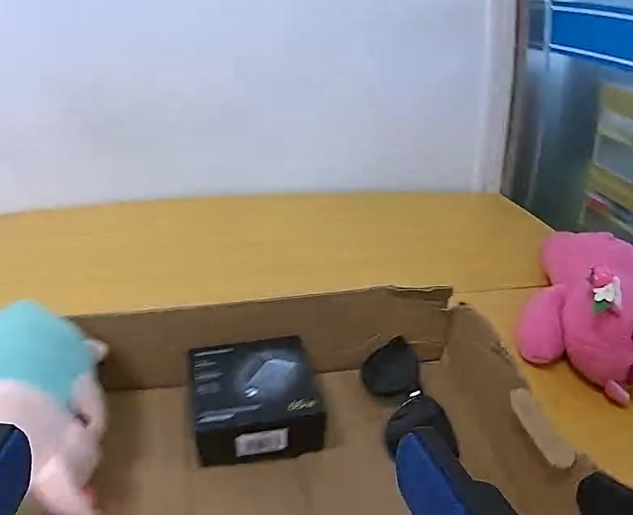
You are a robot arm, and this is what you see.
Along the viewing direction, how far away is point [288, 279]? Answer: 63.4 cm
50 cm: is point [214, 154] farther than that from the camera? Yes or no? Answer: yes
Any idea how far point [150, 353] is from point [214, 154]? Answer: 54.4 cm
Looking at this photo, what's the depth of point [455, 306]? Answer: 46.9 cm
